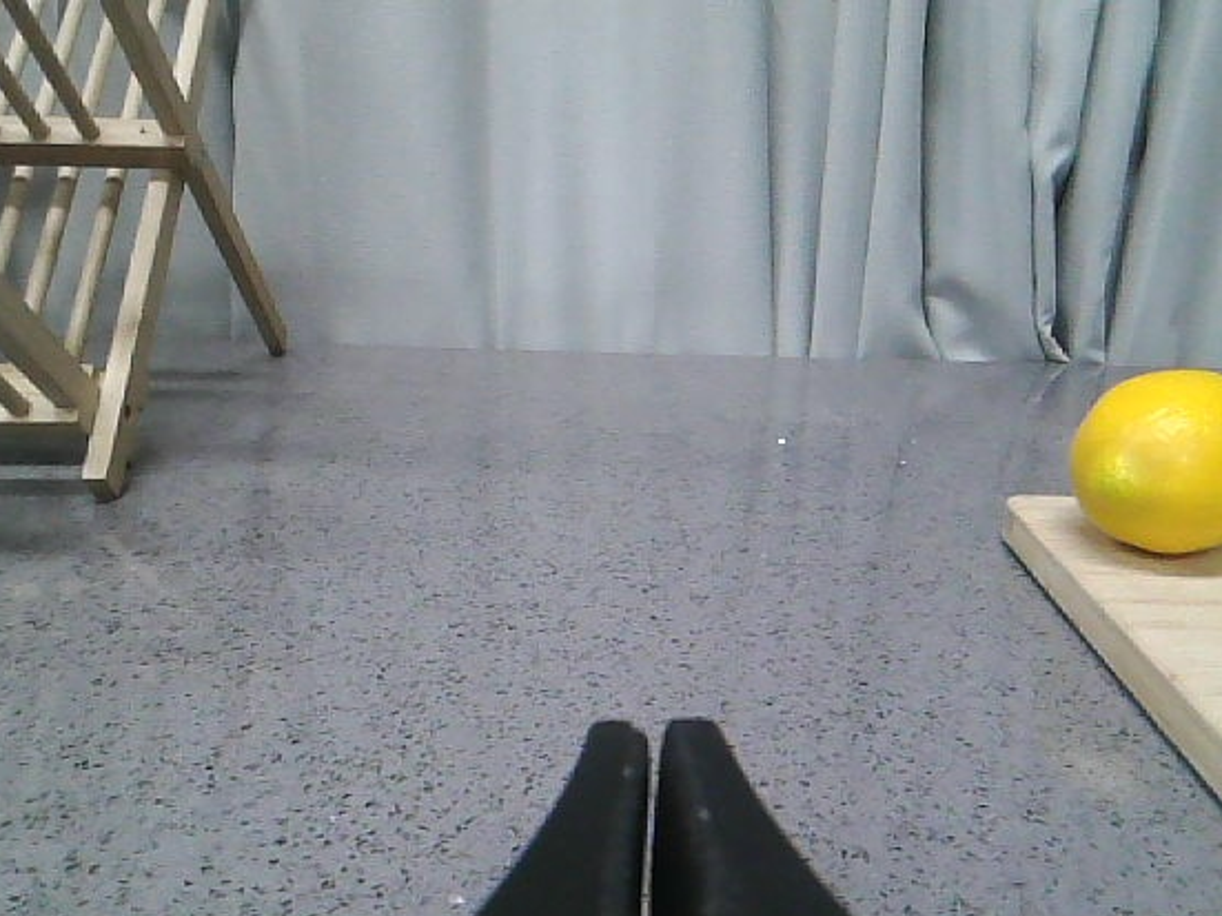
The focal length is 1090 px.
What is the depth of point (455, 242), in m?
0.735
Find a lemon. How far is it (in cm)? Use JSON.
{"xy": [1178, 455], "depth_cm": 36.2}
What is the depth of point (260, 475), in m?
0.500
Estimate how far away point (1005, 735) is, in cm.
31.3
